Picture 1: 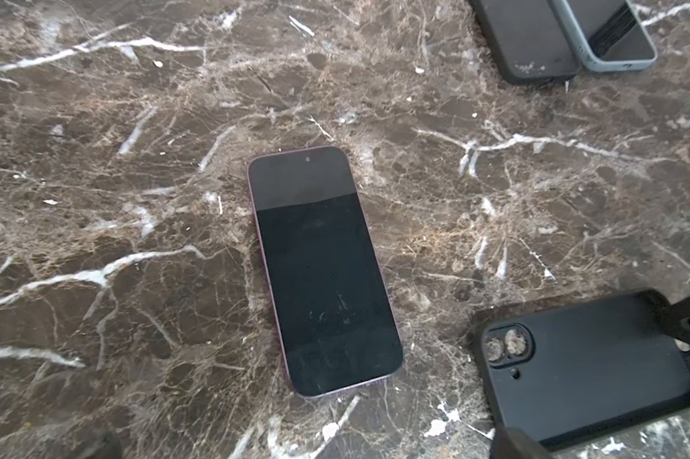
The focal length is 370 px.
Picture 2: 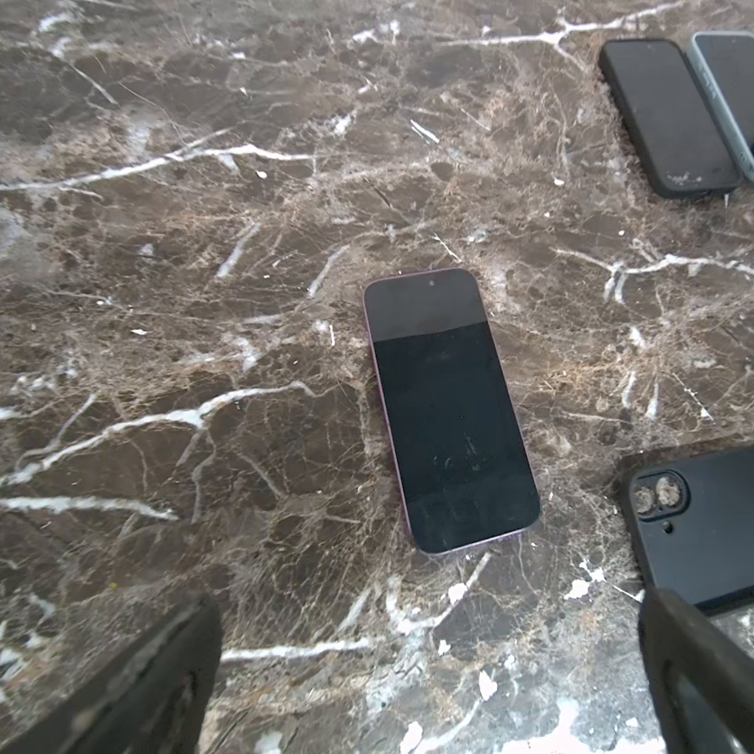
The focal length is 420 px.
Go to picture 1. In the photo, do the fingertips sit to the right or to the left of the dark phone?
left
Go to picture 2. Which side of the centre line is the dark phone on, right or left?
right
